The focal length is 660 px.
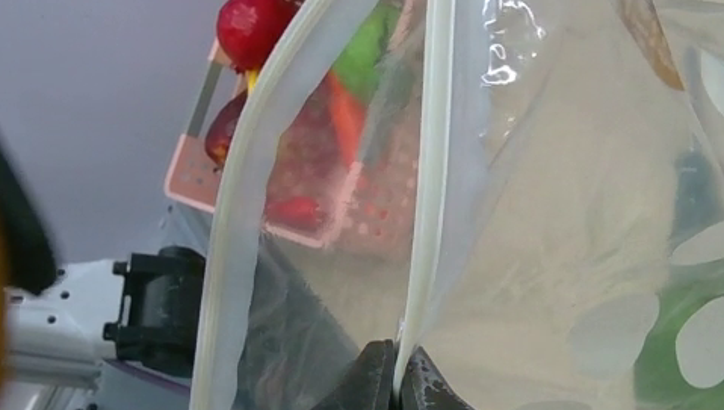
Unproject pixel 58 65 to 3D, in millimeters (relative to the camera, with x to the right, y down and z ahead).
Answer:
(-307, -141, 681)

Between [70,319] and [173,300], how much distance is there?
69mm

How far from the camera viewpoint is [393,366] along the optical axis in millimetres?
119

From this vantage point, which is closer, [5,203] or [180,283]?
[5,203]

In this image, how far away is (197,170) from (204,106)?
73 mm

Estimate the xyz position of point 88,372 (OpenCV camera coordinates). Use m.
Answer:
(-0.336, 0.207, 0.835)

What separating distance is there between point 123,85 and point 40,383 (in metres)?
0.381

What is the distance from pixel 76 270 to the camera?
48.2cm

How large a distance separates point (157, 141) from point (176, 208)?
0.088 m

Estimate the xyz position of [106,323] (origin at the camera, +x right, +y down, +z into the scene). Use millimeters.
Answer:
(-179, 83, 475)

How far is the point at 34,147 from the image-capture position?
27.85 inches

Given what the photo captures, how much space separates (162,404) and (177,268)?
269mm

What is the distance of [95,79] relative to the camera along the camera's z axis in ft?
2.312

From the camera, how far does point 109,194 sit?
0.771 m

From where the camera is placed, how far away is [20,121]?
27.18 inches

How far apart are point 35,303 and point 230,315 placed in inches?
14.13

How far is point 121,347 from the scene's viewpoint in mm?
473

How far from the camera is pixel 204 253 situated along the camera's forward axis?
732mm

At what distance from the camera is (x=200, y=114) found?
2.304 ft

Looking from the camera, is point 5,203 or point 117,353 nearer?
point 5,203
